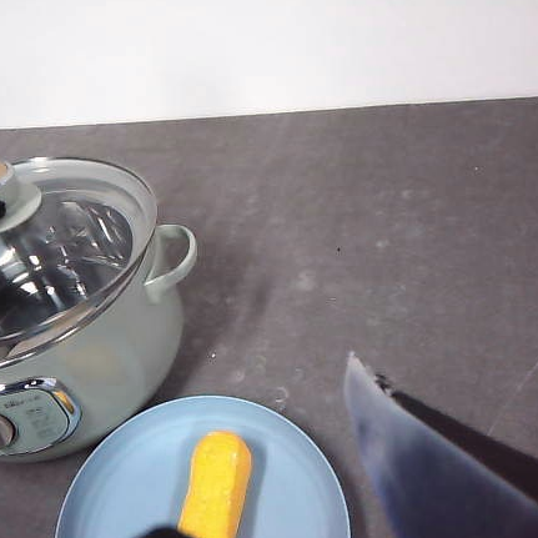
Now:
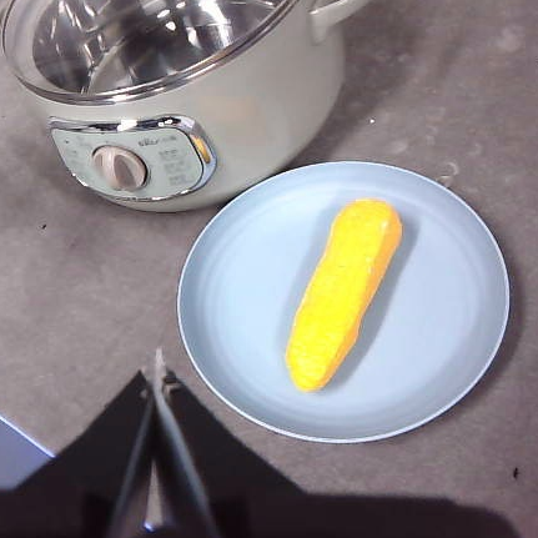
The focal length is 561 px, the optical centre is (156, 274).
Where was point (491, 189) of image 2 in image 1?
[316, 408]
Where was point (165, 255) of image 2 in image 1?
[39, 507]
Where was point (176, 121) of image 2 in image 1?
[40, 382]
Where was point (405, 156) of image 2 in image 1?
[243, 385]
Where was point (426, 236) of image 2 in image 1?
[273, 458]
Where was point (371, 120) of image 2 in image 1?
[212, 354]
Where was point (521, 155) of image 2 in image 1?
[333, 376]
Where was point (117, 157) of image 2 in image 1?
out of view
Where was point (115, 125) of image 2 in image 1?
out of view
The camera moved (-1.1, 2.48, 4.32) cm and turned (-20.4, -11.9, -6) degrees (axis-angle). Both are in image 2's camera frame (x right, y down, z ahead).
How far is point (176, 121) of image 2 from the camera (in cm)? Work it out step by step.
In image 1: (40, 382)
Lens distortion: small
Without the rotation = (40, 382) rotated by (20.4, 11.9, 6) degrees = (159, 173)
Parallax in y = 173 - 121 = 52 px
Pixels from centre = 173 - 274 = -101 px
Depth = (focal length * move down - pixels from centre * move ahead) / parallax = (561 * 2.48 - (-101) * 4.32) / 52 = (1391.28 - (-436.32)) / 52 = 1827.6 / 52 = 35.1 cm
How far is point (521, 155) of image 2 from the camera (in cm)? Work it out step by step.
In image 1: (333, 376)
Lens distortion: small
Without the rotation = (333, 376) rotated by (20.4, 11.9, 6) degrees = (469, 200)
Parallax in x = 469 - 521 = -52 px
Pixels from centre = 469 - 156 = 313 px
Depth = (focal length * move right - pixels from centre * move ahead) / parallax = (561 * (-1.1) - 313 * 4.32) / (-52) = (-617.1 - 1352.16) / (-52) = -1969.26 / (-52) = 37.9 cm
